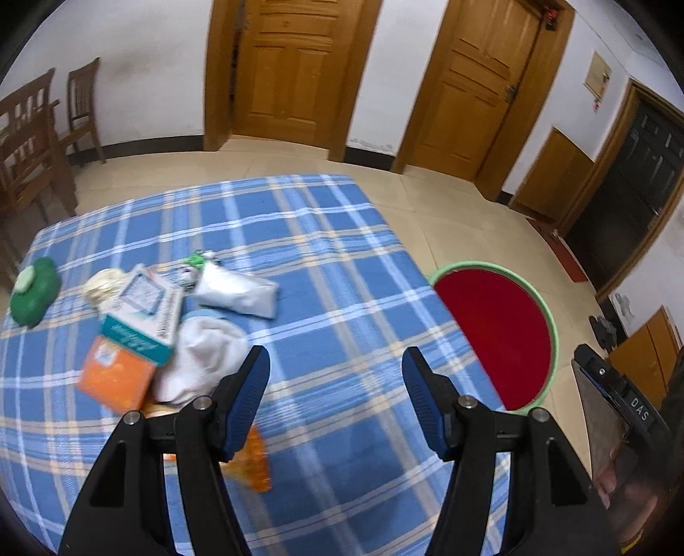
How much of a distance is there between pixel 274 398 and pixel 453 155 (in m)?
2.279

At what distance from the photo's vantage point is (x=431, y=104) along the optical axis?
1.515 metres

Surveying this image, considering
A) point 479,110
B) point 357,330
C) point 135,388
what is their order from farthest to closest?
point 479,110, point 357,330, point 135,388

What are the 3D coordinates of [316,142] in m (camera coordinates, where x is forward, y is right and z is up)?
(1.771, -0.163, 1.055)

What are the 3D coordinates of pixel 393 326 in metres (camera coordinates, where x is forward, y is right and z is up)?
(0.239, 0.051, -0.040)

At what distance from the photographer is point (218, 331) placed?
0.516ft

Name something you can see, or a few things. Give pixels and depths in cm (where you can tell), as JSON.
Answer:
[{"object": "white bag", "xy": [237, 293], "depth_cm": 20.2}, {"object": "blue checked table", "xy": [334, 273], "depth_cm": 26.6}, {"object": "white cloth", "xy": [201, 355], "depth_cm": 14.1}, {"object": "orange packet", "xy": [118, 378]}]

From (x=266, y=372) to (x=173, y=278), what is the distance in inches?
6.85

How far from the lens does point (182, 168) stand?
4.424ft

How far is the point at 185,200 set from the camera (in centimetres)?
30.1

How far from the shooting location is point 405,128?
149.5cm

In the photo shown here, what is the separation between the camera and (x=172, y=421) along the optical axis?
66 millimetres

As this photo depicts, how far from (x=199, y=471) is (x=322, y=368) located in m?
0.159

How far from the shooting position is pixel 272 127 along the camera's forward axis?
5.543ft

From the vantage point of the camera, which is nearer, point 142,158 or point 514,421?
point 514,421

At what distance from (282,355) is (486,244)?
1587mm

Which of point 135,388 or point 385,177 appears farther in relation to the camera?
point 385,177

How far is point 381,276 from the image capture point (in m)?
0.278
